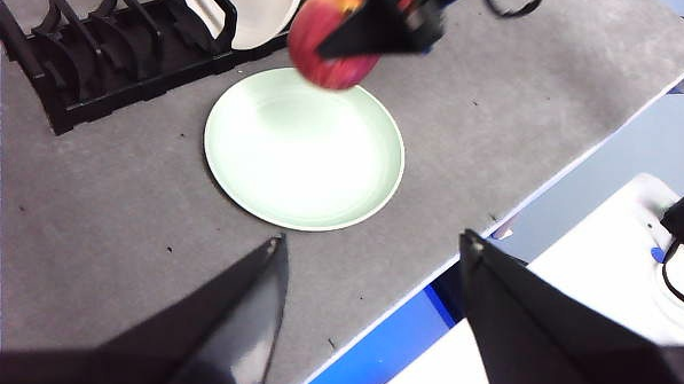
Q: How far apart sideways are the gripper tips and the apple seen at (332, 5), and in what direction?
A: Approximately 1.2 in left.
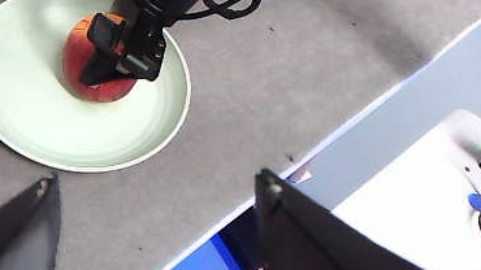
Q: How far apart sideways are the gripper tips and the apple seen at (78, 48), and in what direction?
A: Approximately 2.7 in left.
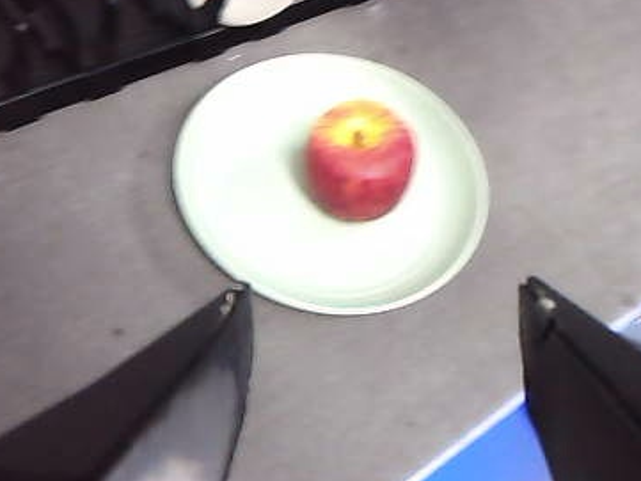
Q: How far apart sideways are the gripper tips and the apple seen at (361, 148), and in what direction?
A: Approximately 0.6 in left.
